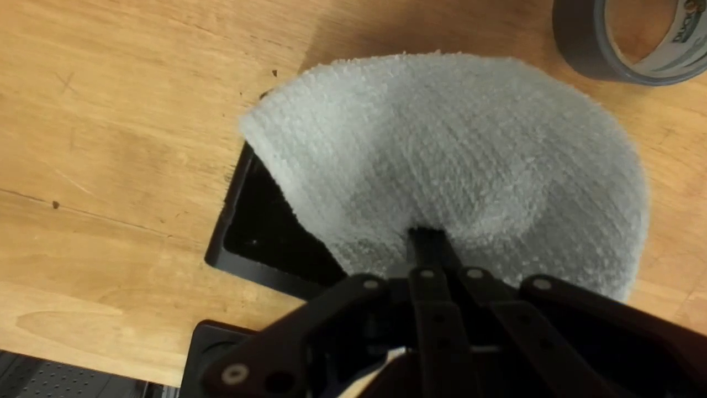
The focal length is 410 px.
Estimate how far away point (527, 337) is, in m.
0.091
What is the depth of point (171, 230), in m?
0.315
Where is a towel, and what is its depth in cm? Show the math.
Position in the image: (450, 142)
Edge pixels: (253, 148), (646, 187)
Apparent size = √((646 − 253)² + (187 − 148)²) = 395 px
Physical size ≈ 15.3 cm
Depth = focal length × physical size ÷ apparent size = 410 × 15.3 ÷ 395 = 15.9 cm
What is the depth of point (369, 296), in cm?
11.4
